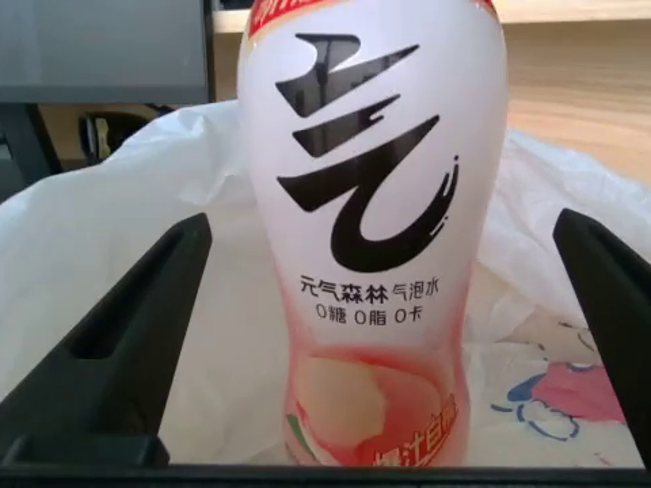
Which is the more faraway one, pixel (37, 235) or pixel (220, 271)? pixel (220, 271)
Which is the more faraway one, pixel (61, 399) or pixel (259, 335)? pixel (259, 335)
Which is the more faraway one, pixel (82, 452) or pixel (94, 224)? pixel (94, 224)
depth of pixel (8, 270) 11.7 centimetres
